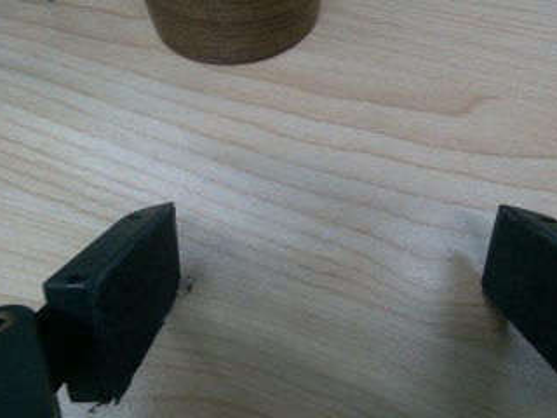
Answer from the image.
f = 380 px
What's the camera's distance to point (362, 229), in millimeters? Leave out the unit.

108

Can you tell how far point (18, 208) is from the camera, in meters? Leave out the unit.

0.116

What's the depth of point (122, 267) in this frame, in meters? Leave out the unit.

0.066

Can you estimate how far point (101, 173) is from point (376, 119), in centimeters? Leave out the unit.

9.0

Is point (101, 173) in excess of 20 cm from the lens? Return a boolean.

False

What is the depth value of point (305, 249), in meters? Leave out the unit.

0.106

